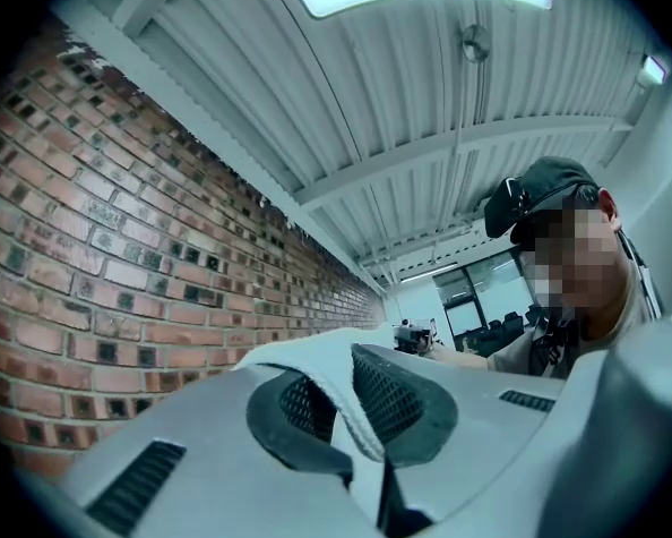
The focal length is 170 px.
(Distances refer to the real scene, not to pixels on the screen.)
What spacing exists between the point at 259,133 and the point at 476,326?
17.133 ft

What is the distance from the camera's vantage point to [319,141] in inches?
41.93

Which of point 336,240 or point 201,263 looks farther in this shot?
point 336,240

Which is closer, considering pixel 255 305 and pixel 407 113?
pixel 255 305

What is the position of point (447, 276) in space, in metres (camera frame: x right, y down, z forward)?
(2.829, 0.222, 3.882)

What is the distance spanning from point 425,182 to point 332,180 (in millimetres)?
1037

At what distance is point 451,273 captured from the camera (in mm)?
3857

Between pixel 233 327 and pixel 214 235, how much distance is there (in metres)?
0.337

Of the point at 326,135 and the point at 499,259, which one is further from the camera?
the point at 499,259

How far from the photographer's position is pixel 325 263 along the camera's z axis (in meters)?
1.470

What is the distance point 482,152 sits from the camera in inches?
46.34

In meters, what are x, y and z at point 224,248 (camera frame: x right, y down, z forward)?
(-0.418, -0.073, 0.580)

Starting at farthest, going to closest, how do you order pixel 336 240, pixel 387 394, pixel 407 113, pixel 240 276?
pixel 336 240 → pixel 407 113 → pixel 240 276 → pixel 387 394

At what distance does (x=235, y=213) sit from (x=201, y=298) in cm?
40.1

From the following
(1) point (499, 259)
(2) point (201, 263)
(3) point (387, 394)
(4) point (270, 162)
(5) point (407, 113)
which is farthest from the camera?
(1) point (499, 259)

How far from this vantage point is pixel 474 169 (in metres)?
1.366

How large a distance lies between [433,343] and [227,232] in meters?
0.801

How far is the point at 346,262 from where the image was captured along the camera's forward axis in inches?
83.87

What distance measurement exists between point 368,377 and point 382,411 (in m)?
0.020

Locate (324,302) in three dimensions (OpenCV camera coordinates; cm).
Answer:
(-8.6, 24.5, 122.0)

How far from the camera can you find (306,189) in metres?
1.408

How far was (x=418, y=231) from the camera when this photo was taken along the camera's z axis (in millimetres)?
2438

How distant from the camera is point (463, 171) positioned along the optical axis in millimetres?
1420
